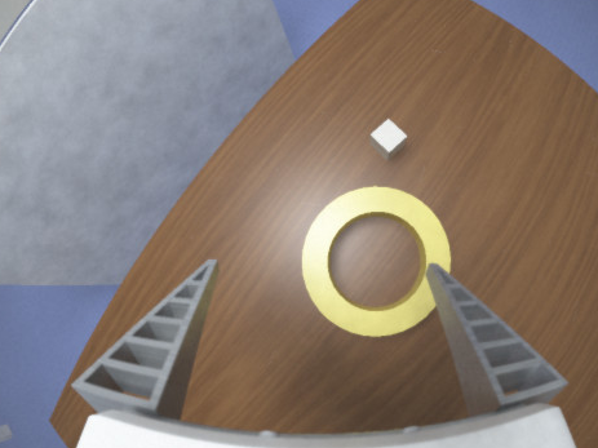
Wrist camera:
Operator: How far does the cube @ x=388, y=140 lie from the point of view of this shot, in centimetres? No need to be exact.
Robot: 24 centimetres
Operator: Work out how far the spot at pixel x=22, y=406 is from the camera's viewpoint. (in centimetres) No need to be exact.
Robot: 108 centimetres
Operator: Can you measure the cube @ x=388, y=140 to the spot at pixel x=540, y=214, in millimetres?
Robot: 161 millimetres
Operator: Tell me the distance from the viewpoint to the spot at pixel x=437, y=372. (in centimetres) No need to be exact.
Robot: 22 centimetres
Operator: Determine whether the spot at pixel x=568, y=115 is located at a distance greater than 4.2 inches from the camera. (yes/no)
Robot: yes
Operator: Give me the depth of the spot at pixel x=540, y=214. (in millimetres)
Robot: 220 millimetres
